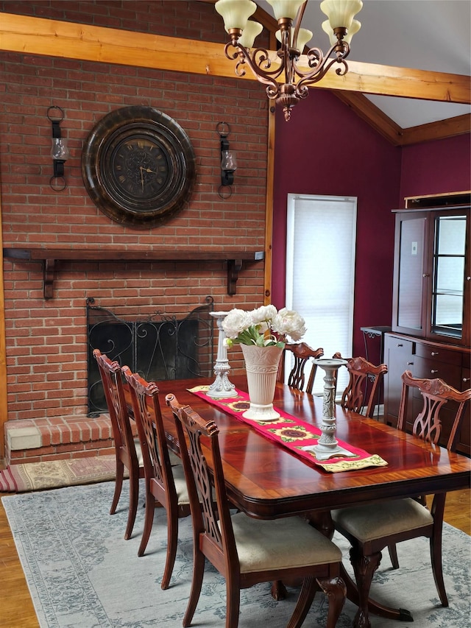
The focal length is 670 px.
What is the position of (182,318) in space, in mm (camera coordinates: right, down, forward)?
(-427, 36, 5410)

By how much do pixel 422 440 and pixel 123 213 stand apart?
2990 mm

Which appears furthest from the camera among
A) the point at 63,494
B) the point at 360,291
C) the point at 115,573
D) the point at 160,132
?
the point at 360,291

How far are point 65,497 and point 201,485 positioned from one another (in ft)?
6.39

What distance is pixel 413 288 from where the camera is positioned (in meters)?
5.47

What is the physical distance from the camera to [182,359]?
5.43 m

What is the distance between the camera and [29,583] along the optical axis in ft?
10.2

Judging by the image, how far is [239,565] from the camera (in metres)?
2.37

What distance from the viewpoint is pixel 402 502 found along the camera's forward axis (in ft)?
9.29

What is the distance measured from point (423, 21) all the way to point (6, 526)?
14.1ft

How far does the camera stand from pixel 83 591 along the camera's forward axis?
301cm

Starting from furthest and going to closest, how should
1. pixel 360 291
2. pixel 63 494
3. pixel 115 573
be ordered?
pixel 360 291 → pixel 63 494 → pixel 115 573

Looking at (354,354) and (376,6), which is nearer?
(376,6)

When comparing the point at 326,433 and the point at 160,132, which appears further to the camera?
the point at 160,132

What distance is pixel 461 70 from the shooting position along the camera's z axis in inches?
201

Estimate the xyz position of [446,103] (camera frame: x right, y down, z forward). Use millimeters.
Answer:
(1757, -1754, 5562)

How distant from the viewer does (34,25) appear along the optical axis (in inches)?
135

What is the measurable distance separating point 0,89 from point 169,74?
126 cm

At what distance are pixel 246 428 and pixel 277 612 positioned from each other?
31.4 inches

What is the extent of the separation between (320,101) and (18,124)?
265cm

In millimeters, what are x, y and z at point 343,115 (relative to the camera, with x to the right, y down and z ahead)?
(977, -1795, 6051)

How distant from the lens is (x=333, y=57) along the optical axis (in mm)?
4840

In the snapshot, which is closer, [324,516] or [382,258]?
[324,516]
